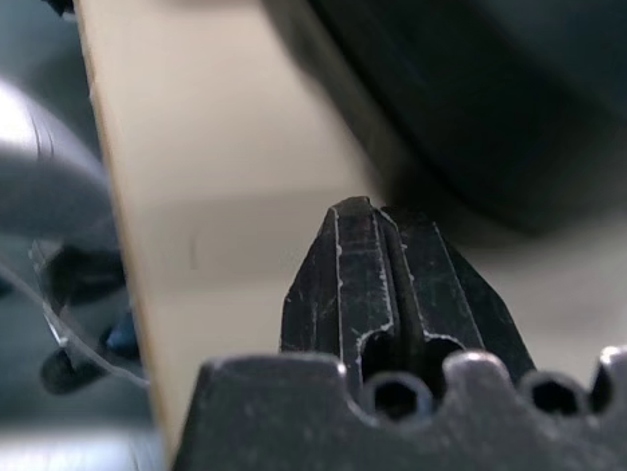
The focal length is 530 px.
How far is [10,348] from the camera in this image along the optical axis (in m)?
0.787

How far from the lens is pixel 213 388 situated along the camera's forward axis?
5.3cm

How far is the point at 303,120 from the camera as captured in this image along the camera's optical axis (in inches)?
5.45

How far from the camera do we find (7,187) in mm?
334

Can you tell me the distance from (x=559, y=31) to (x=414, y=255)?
0.052 m

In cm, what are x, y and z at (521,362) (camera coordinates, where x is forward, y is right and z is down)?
(6.2, 2.4, 1.5)

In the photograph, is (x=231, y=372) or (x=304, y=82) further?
(x=304, y=82)

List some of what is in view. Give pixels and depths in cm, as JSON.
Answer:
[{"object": "case", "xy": [517, 31], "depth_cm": 9.1}]

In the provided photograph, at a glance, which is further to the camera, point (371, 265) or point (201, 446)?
point (371, 265)

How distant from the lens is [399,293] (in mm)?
70

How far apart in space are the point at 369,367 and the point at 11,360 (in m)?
0.855

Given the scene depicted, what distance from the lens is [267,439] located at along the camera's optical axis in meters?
0.049

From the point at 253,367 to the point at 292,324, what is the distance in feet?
0.047

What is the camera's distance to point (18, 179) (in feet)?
1.105

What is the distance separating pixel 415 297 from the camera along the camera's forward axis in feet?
0.221

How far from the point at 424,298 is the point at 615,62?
0.062 metres

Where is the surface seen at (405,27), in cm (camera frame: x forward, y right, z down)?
(10.8, 1.9, -4.4)
